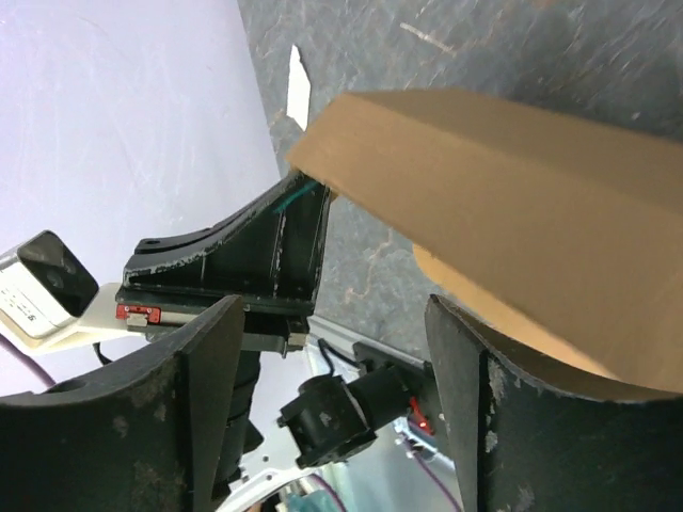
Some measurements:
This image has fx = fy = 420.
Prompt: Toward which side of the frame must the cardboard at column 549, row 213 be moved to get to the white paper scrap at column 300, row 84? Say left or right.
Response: left

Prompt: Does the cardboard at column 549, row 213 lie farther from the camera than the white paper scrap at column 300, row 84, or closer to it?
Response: closer

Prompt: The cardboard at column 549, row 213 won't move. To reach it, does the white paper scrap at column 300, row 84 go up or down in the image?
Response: down

